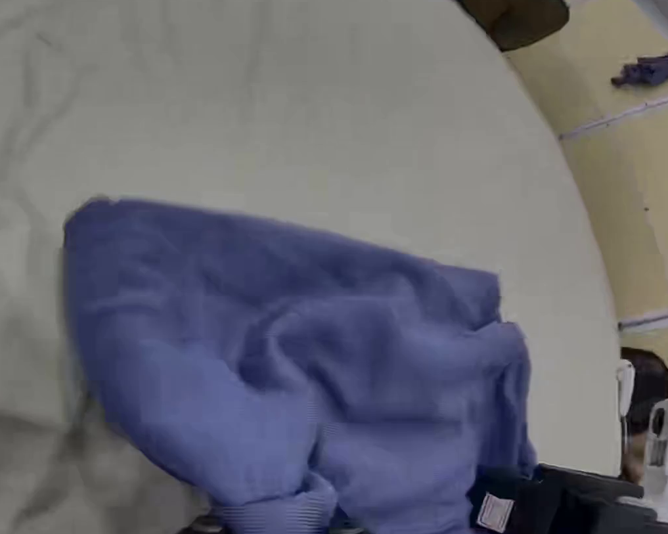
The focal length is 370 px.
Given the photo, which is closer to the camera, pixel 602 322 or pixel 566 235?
pixel 566 235

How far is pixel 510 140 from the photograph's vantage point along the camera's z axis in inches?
20.39

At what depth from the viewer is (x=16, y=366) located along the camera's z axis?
77 mm

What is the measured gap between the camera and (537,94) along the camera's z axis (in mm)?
1867

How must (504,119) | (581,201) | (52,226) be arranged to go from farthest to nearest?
1. (581,201)
2. (504,119)
3. (52,226)

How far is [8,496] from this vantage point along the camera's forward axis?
0.201ft

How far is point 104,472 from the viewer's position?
0.084 m

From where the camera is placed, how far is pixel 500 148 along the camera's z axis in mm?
445

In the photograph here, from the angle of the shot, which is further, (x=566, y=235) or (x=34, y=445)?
(x=566, y=235)

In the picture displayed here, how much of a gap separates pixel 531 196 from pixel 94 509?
0.565m

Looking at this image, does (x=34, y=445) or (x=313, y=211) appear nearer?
(x=34, y=445)

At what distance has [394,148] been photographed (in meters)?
0.245

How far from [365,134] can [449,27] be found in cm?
51.2

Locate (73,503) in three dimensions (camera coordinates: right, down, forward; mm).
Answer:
(-75, 66, 74)

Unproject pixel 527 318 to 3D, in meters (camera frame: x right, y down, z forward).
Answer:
(0.187, 0.042, 0.331)

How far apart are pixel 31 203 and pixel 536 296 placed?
16.65 inches

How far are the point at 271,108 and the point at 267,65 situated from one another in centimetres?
3.3

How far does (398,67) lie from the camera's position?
307 mm

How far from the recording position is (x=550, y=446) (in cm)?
31.2

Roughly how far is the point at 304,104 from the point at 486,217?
201mm

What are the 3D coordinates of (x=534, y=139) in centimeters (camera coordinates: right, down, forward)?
(42.7, -28.6, 71.5)

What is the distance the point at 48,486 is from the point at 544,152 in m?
0.952

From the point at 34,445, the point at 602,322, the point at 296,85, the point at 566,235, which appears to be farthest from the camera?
the point at 602,322
